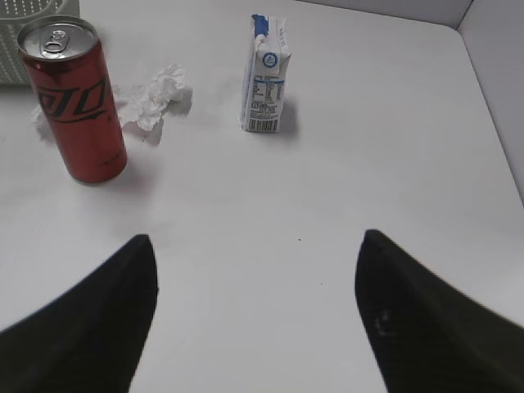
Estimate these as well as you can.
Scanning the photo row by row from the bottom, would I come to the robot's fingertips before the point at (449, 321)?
No.

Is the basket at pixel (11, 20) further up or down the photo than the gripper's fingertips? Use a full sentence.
The basket at pixel (11, 20) is further up in the photo.

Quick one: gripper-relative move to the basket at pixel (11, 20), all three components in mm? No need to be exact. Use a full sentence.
Relative to the gripper's fingertips, the basket is positioned 219mm to the left, 54mm up and 301mm forward.

